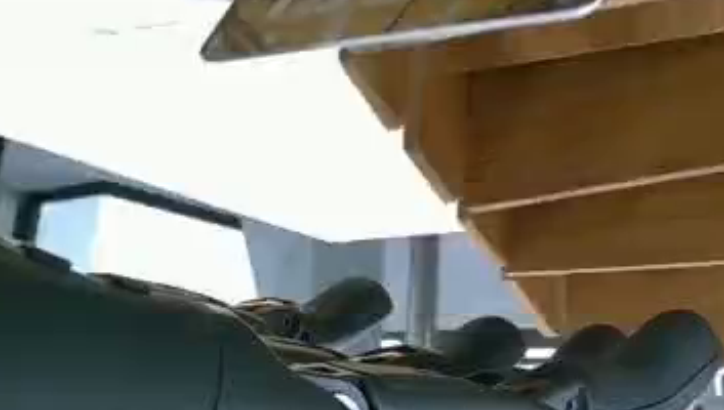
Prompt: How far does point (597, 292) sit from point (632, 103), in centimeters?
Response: 6.8

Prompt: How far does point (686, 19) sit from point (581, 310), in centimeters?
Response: 9.4

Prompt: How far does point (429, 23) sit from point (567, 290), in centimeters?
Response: 14.5

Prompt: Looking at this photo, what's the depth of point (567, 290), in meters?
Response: 0.233

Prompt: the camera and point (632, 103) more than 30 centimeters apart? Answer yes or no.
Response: no

